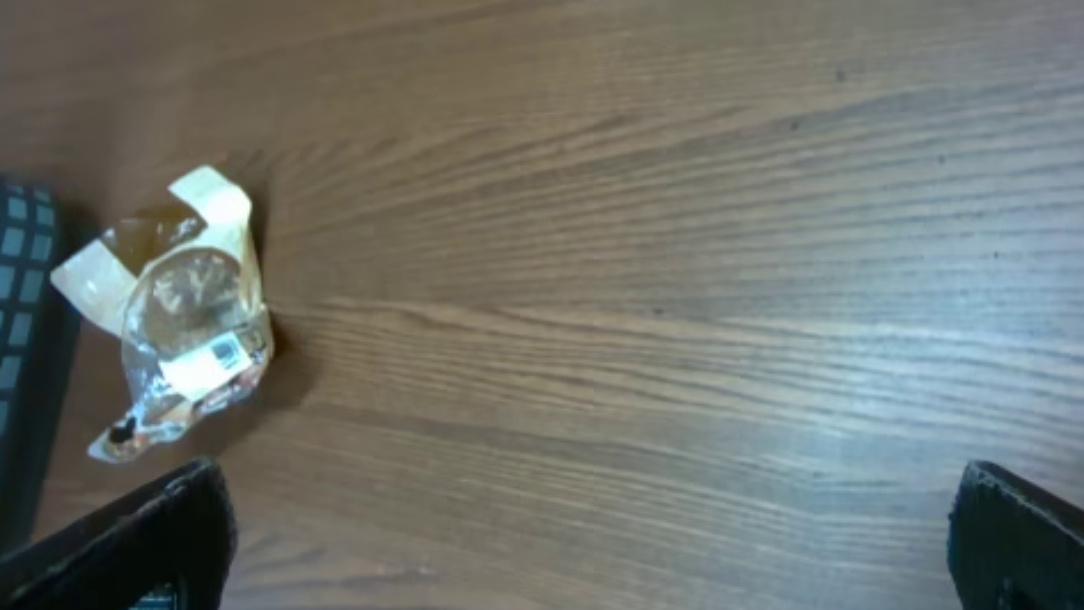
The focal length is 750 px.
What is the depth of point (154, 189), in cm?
65.9
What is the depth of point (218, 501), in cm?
9.4
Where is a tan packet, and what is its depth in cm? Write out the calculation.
Position in the image: (163, 280)
Edges: (144, 211), (192, 426)
Span in pixels = sqrt((192 - 144)^2 + (426 - 211)^2) = 220 px
Actual span: about 15.4 cm
Distance from the camera = focal length * actual span / span in pixels = 750 * 15.4 / 220 = 52.5 cm
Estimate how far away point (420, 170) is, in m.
0.518
